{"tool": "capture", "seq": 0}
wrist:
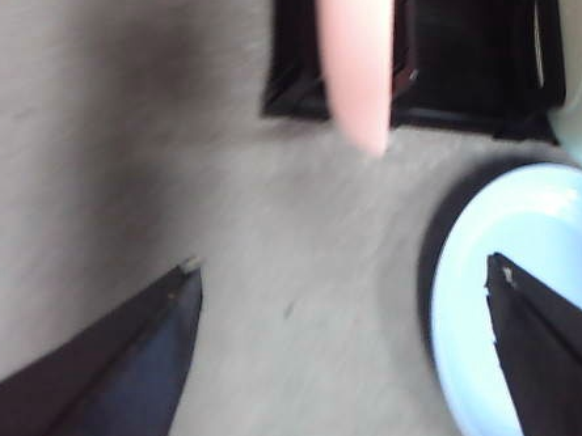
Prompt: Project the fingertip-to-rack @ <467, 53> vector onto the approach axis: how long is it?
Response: About 0.320 m along the axis.

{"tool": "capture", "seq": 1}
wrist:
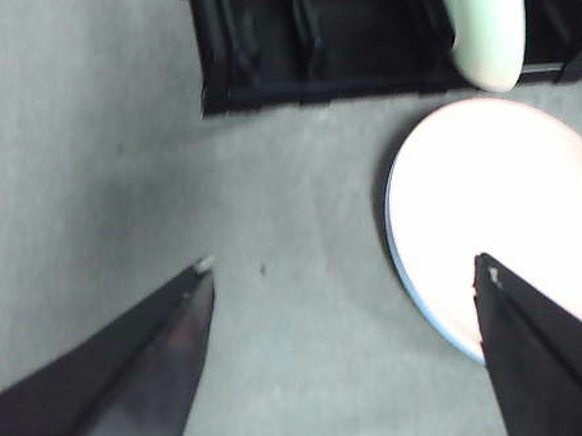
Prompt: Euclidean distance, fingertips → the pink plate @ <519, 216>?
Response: The fingertips are 0.357 m from the pink plate @ <519, 216>.

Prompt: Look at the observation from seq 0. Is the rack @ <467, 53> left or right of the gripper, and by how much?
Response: Approximately 0.087 m to the right.

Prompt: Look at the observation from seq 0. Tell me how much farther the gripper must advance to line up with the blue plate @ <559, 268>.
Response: Close to 0.256 m.

